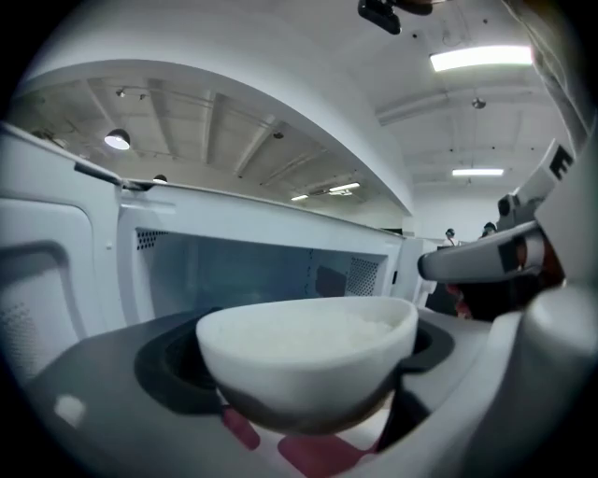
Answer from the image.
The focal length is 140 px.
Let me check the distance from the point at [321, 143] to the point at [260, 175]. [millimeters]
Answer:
approx. 4713mm
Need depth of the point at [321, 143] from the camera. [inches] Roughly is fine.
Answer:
approx. 58in
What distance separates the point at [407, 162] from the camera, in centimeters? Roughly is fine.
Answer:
approx. 299cm
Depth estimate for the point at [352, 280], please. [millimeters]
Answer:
approx. 242mm
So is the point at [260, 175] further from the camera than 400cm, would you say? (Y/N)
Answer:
Y
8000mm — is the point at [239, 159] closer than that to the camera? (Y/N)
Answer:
Y
